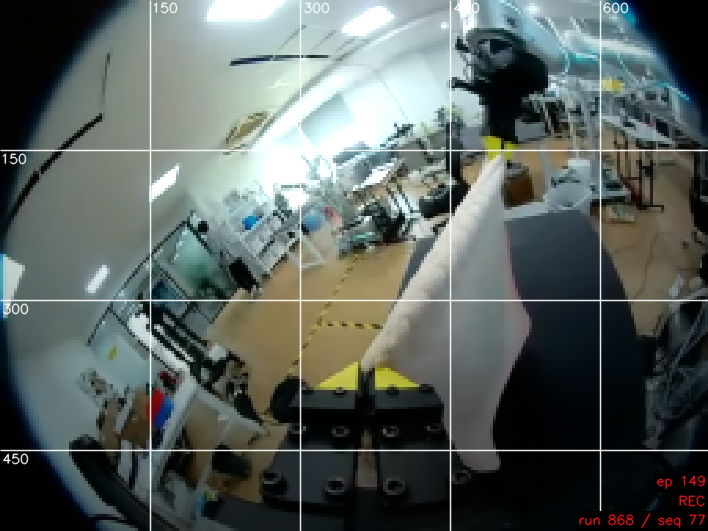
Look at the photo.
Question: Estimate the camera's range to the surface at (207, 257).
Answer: 14.8 ft

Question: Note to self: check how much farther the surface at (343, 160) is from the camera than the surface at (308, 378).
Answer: 11.5 ft

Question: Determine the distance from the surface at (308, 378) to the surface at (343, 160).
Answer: 16.8 ft

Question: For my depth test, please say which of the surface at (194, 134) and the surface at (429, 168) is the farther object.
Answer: the surface at (429, 168)

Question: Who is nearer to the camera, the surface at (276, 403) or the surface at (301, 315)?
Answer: the surface at (276, 403)

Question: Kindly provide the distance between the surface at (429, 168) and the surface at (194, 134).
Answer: 11.3 ft

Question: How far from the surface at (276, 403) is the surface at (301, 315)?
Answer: 4.7 ft

